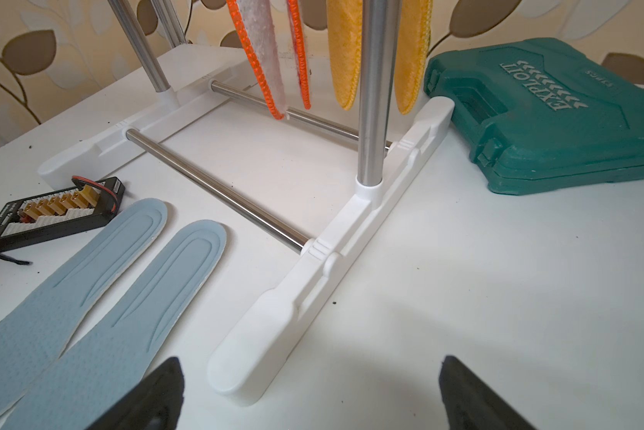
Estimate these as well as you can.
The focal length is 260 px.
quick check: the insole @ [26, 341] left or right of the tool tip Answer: Left.
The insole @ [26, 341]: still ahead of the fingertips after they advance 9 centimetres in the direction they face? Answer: Yes.
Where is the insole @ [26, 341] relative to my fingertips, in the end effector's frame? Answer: 26.7 centimetres left, then 11.0 centimetres down, then 10.8 centimetres forward.
